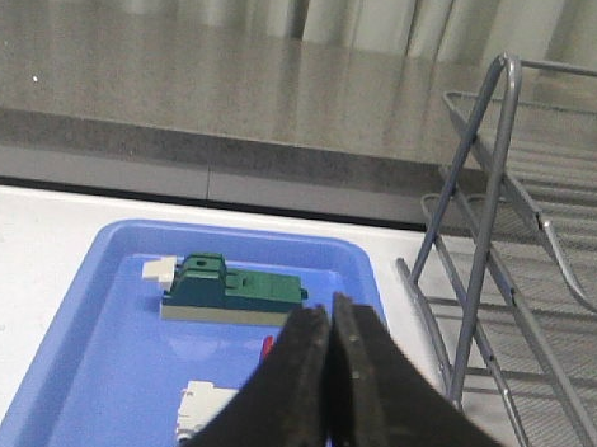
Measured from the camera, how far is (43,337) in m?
0.510

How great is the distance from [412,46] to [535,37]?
0.854ft

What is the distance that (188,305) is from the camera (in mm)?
537

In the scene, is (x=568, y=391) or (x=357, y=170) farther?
(x=357, y=170)

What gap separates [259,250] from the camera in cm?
63.7

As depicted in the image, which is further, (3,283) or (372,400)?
(3,283)

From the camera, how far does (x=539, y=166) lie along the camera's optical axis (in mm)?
572

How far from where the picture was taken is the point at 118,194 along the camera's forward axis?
2.406 feet

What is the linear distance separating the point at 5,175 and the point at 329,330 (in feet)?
2.275

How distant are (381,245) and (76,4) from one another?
0.865 metres

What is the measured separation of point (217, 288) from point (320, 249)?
145 millimetres

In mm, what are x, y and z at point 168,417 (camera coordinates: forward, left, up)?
(450, 91, -136)

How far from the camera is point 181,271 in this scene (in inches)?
21.36

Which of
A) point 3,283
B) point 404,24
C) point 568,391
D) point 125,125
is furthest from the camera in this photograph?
point 404,24

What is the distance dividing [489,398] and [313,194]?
0.315m

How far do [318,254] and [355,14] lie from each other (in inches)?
31.07

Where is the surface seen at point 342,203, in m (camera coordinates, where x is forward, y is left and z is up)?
(0.741, -0.052, 0.024)

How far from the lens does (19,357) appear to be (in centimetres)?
48.7

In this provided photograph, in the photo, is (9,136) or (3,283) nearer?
(3,283)

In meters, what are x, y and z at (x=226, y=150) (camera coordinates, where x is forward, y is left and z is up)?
(0.703, 0.080, 0.082)

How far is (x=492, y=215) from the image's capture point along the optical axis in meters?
0.444

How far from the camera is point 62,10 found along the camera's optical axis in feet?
3.823

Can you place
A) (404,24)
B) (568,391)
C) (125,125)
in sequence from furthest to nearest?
(404,24)
(125,125)
(568,391)
